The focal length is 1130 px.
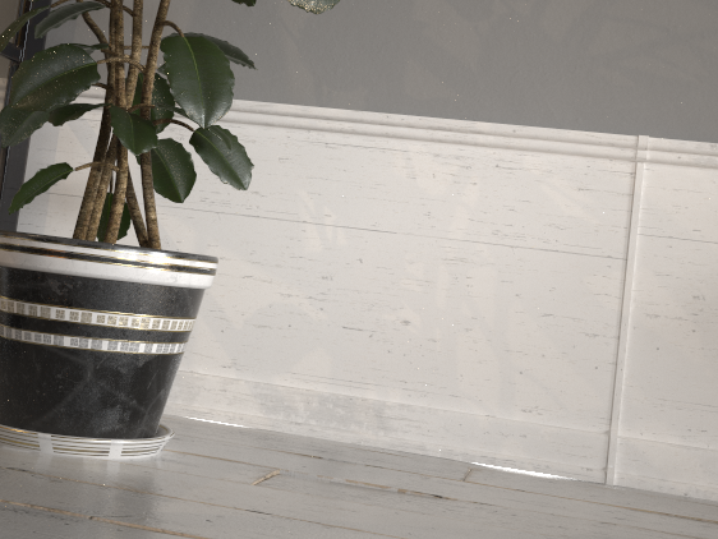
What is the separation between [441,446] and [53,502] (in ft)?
2.91

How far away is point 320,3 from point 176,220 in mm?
666

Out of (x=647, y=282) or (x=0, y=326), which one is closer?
(x=0, y=326)

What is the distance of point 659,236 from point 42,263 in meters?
1.06

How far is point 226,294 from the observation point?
2.13m

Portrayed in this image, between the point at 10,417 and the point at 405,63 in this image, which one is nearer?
the point at 10,417

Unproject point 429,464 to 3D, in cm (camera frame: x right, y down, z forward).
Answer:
(12, 32, 192)

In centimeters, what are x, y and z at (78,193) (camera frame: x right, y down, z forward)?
(-55, -15, 219)

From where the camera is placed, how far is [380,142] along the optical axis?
6.84ft

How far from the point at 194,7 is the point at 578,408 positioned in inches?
40.8

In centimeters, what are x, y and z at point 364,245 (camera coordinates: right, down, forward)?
(1, -4, 208)

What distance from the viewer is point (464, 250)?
205 centimetres

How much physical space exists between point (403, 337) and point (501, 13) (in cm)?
62

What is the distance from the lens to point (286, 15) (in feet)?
6.98

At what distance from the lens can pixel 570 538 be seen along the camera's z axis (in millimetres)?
1472

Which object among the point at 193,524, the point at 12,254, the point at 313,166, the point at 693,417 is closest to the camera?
the point at 193,524

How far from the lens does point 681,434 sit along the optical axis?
6.46 feet

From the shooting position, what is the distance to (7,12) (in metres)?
2.08

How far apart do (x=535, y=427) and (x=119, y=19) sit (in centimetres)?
99

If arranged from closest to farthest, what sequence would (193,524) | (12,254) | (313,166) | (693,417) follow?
(193,524) → (12,254) → (693,417) → (313,166)

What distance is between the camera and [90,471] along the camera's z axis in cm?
148

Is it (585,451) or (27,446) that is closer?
(27,446)

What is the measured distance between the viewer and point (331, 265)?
209 centimetres
